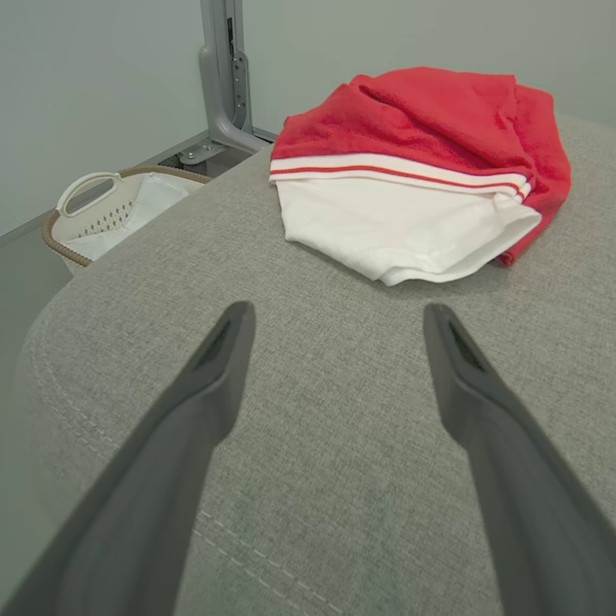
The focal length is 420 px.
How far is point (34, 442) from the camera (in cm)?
18.4
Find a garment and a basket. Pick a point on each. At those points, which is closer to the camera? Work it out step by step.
Garment: at (419, 171), depth ≈ 26.1 cm
Basket: at (95, 202), depth ≈ 64.5 cm
Depths: 26.1 < 64.5
Answer: garment
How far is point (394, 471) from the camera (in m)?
0.161
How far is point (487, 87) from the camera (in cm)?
28.7
